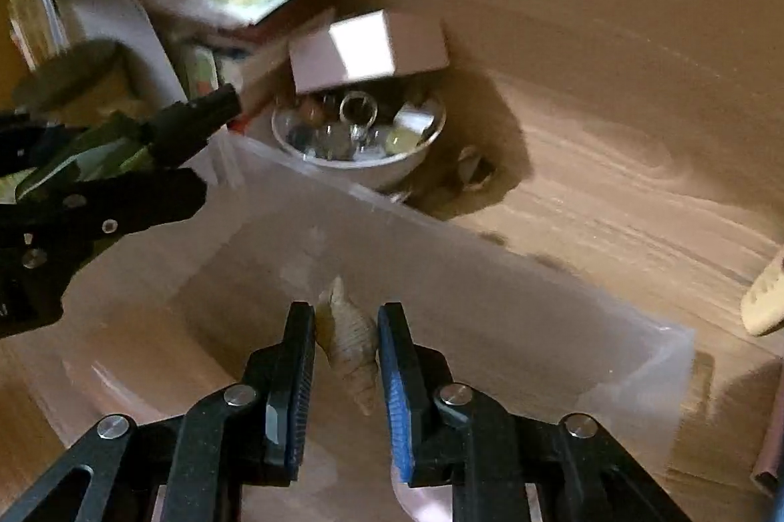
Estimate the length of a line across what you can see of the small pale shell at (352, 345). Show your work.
Physical size ≈ 3.4 cm
Edges: (324, 291), (377, 391)
Size in the image = √((377 − 324)² + (391 − 291)²) = 113 px
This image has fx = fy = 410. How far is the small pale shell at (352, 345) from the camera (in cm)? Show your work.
Distance from the camera = focal length × physical size ÷ size in the image = 410 × 3.4 ÷ 113 = 12.3 cm
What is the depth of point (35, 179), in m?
0.12
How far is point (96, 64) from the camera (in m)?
0.22
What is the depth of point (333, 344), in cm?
11.3
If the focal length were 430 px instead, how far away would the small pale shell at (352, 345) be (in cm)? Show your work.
Distance from the camera = focal length × physical size ÷ size in the image = 430 × 3.4 ÷ 113 = 12.9 cm
